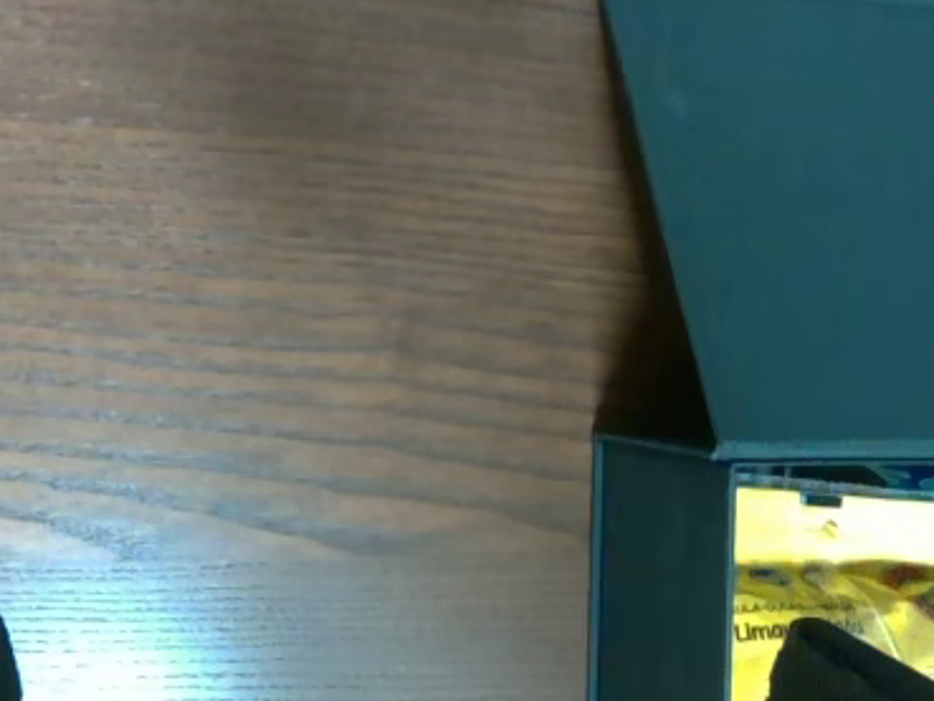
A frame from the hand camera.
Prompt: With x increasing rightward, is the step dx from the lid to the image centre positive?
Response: no

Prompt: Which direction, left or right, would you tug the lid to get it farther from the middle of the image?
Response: right

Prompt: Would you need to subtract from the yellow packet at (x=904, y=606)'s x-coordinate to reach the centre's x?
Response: yes

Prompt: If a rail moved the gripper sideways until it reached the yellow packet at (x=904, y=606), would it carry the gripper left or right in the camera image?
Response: right

